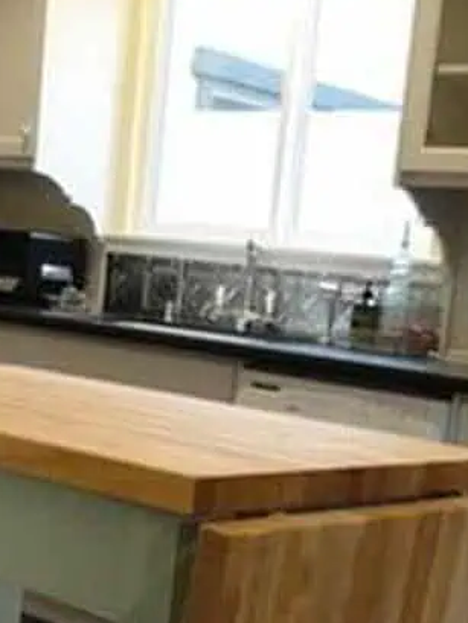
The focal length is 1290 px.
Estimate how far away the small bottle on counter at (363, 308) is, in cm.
376.4
